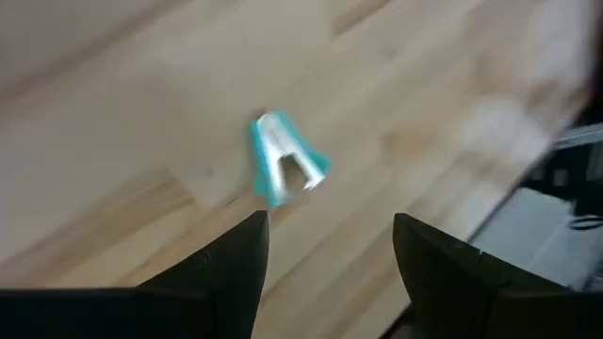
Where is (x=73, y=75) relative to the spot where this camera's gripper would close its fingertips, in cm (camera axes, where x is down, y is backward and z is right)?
(-7.3, -5.7, -13.7)

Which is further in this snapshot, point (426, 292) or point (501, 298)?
point (426, 292)

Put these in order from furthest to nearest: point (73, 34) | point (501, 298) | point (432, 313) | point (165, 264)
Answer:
1. point (165, 264)
2. point (73, 34)
3. point (432, 313)
4. point (501, 298)

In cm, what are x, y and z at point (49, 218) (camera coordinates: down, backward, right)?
(2.7, -18.0, -15.2)

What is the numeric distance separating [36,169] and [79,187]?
2.3cm

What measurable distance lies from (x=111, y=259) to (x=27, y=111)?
0.336 feet

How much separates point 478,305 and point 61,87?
211 mm

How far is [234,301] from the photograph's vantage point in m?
0.071

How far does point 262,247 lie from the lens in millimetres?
95

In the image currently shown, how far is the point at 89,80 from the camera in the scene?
0.171 meters

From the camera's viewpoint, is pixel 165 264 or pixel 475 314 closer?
pixel 475 314

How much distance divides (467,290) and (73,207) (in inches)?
8.40

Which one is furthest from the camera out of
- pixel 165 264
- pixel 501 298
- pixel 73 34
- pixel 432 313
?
pixel 165 264

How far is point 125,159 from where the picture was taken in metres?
0.193

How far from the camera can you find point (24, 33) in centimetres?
15.1

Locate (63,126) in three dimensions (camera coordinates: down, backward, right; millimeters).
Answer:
(-26, -170, -136)

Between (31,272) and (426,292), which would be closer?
(426,292)

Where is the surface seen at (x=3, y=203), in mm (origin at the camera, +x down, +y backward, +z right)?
(17, -166, -166)

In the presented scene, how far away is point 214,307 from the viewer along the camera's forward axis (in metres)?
0.060

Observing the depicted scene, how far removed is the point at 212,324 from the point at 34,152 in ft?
0.573

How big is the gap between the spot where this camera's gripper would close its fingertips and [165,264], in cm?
17.0

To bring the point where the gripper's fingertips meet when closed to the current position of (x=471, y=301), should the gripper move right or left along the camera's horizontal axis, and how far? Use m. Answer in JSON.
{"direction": "right", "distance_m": 0.025}

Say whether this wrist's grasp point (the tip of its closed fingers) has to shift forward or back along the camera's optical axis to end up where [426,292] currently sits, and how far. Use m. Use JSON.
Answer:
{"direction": "back", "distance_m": 0.027}

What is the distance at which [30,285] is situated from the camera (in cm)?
18.3

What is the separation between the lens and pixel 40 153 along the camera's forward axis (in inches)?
6.64

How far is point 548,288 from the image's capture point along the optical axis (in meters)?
0.058
